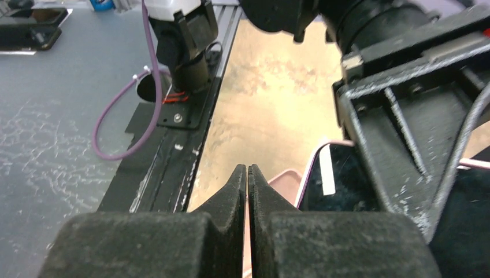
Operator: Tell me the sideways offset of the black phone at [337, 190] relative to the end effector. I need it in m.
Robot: right by 0.051 m
